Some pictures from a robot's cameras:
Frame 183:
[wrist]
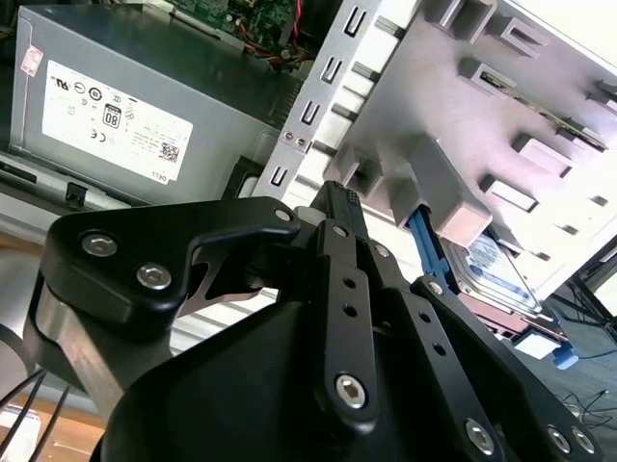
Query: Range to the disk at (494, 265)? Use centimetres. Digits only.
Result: 32.0
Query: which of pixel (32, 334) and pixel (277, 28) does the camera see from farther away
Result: pixel (277, 28)
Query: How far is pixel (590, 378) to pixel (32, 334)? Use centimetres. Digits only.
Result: 220.6
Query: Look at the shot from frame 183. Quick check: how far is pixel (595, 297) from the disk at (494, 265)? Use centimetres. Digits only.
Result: 115.0
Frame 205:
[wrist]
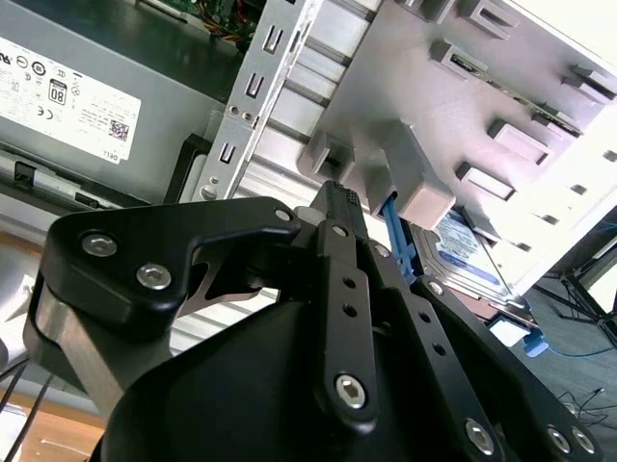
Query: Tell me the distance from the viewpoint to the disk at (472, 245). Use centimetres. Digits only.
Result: 33.1
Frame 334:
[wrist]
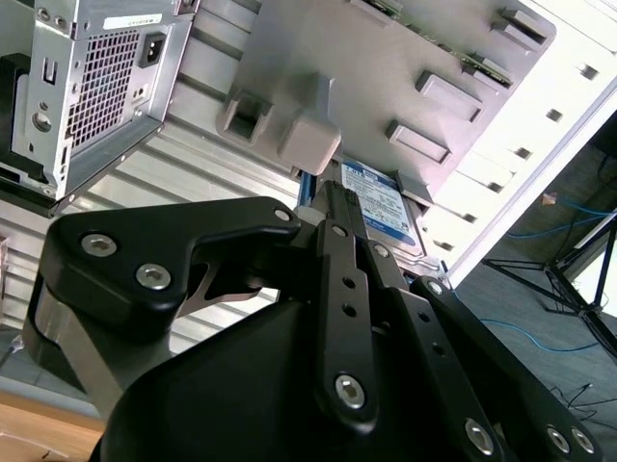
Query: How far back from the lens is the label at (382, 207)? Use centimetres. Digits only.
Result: 29.3
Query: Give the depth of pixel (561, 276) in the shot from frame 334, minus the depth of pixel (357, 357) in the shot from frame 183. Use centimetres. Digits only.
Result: 112.0
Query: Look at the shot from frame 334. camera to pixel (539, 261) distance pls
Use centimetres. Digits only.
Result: 136.4
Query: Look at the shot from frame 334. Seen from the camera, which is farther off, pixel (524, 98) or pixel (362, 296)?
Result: pixel (524, 98)
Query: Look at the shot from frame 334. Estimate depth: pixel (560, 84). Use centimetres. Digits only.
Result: 32.0
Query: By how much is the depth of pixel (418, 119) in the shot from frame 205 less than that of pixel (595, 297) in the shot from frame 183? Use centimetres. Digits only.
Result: 83.1
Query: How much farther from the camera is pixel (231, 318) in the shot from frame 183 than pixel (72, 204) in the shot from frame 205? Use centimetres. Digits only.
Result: 26.8
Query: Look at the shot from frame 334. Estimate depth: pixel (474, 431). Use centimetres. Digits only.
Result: 6.5
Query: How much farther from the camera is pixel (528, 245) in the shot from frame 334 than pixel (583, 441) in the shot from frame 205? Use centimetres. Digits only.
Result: 126.2
